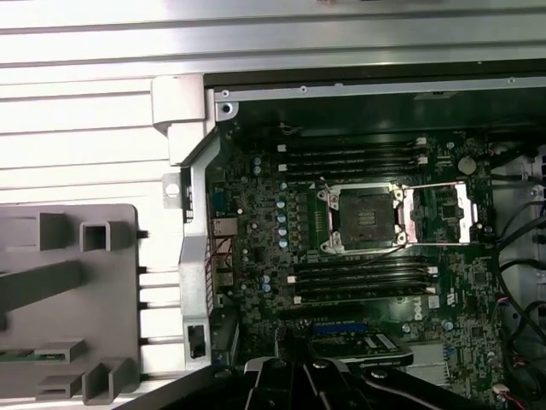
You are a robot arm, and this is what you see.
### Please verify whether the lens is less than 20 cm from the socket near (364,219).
No.

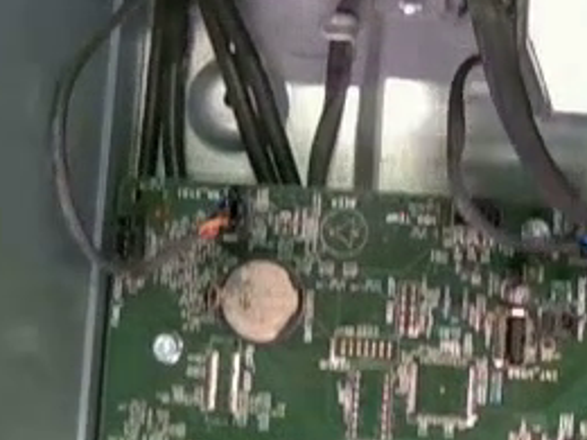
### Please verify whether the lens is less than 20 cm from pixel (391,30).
No.

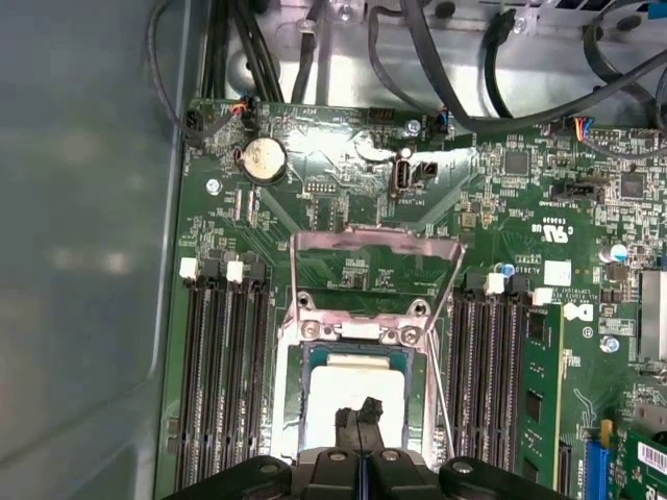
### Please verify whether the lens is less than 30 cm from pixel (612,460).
Yes.

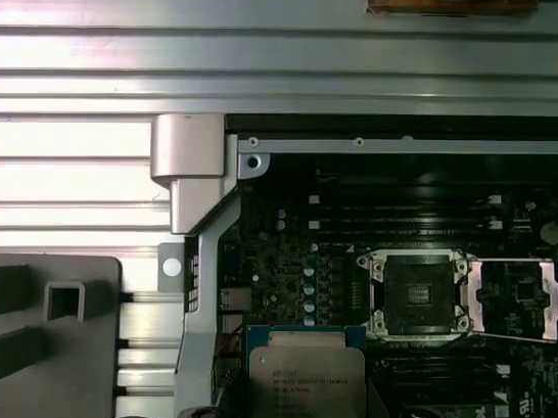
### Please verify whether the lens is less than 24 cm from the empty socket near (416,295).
No.

